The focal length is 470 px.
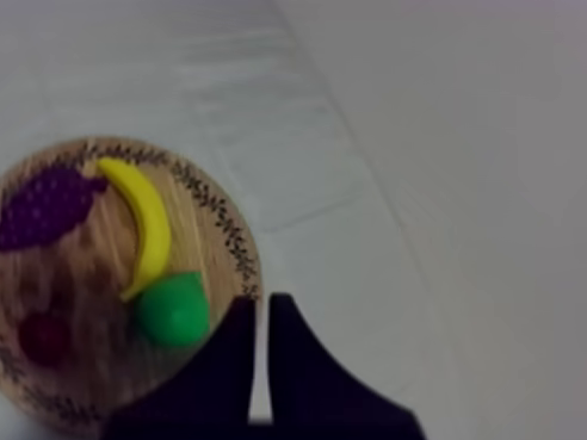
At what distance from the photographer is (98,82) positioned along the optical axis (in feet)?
1.561

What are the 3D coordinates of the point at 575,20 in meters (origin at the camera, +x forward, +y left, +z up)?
(0.401, -0.307, 0.216)

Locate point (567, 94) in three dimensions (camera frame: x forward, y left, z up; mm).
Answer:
(431, -300, 137)

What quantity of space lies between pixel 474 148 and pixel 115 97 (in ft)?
1.372

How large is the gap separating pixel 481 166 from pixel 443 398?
300mm

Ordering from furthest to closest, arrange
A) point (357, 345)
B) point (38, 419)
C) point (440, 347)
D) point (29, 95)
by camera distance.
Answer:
point (440, 347) > point (357, 345) > point (29, 95) > point (38, 419)

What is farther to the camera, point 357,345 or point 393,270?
point 393,270

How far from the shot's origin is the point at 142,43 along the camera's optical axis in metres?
0.519

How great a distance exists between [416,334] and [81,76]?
510mm

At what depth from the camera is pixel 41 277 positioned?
1.262ft

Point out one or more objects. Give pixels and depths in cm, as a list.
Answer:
- grapes [44,208]: 36.6 cm
- banana [143,225]: 42.2 cm
- pear [173,310]: 38.2 cm
- small red fruit [44,338]: 33.7 cm

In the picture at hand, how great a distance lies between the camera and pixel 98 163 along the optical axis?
427 millimetres

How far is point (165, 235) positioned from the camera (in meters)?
0.422

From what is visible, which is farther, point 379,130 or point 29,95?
point 379,130

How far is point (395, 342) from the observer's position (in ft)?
1.782

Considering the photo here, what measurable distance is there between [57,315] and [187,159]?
0.218 m

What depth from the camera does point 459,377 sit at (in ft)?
1.889

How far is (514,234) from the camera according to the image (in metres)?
0.504
